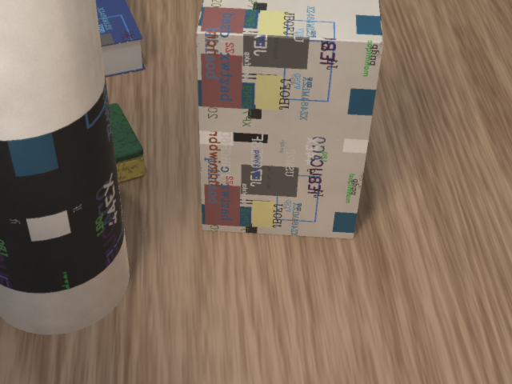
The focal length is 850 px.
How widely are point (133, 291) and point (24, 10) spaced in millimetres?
227

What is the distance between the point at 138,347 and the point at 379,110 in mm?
283

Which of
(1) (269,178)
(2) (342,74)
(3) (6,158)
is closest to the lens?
(3) (6,158)

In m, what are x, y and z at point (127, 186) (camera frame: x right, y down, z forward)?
(-0.091, -0.004, 0.602)

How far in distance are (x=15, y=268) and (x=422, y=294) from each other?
0.250m

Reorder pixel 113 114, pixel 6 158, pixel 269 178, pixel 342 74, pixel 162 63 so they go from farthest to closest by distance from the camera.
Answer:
pixel 162 63
pixel 113 114
pixel 269 178
pixel 342 74
pixel 6 158

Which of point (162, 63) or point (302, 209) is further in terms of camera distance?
point (162, 63)

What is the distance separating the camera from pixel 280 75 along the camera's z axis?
478 mm

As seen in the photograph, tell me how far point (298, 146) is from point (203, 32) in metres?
0.097

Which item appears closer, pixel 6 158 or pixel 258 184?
pixel 6 158

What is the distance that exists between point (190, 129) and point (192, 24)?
14.2 centimetres

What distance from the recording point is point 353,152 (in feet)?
1.692

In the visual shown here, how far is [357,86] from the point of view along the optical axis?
481 millimetres

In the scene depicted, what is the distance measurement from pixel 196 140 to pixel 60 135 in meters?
0.234

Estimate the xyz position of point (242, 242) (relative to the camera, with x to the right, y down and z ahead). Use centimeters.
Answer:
(-0.9, 3.3, 56.7)

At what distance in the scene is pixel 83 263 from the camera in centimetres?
47.7

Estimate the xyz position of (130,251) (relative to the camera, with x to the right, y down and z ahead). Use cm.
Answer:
(-8.3, 3.9, 55.8)

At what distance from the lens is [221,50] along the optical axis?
1.538 ft

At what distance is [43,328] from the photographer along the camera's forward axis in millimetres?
505

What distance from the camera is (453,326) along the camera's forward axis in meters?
0.521

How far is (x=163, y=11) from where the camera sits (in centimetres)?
76.2

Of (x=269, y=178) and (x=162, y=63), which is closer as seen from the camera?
(x=269, y=178)

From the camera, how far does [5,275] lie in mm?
476
